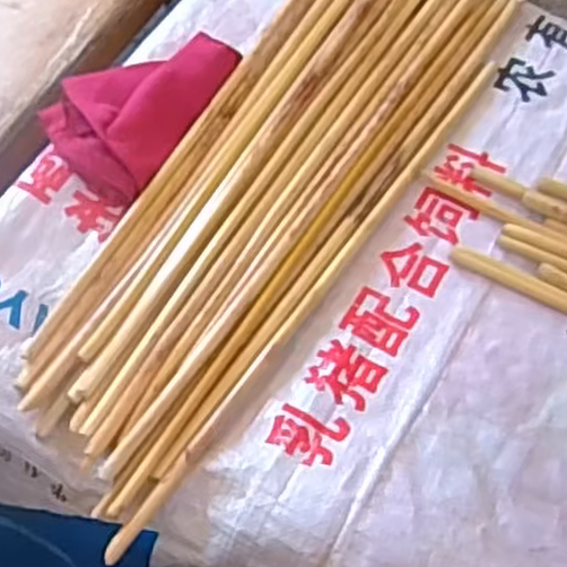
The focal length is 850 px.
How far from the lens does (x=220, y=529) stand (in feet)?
1.586

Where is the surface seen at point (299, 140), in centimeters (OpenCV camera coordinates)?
(1.1, -9.8, 58.8)

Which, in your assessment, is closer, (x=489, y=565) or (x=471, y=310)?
(x=489, y=565)

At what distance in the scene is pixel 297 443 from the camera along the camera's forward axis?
50.0 centimetres

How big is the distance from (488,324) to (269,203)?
16.3 cm

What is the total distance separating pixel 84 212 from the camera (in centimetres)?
57.6

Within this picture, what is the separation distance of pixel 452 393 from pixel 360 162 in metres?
0.173

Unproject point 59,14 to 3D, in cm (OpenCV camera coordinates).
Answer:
(-19.2, -23.0, 73.2)

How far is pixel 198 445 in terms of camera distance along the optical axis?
19.47 inches

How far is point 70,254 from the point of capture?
1.844 ft

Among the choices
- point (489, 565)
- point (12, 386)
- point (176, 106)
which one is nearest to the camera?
point (489, 565)

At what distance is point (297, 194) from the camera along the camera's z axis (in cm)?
57.2

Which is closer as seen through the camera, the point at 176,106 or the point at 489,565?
the point at 489,565

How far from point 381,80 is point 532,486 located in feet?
0.983

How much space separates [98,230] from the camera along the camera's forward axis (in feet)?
1.882

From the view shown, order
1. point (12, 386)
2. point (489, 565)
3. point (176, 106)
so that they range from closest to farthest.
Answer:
1. point (489, 565)
2. point (12, 386)
3. point (176, 106)

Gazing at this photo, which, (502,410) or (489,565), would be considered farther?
(502,410)

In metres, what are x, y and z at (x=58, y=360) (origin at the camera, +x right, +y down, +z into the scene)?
(-0.138, 0.047, 0.516)

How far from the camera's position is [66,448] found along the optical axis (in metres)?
0.498

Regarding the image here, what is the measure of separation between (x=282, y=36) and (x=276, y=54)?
0.057ft

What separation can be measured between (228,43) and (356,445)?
325mm

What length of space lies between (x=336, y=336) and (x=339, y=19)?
9.81 inches

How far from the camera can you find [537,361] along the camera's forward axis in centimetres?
53.5
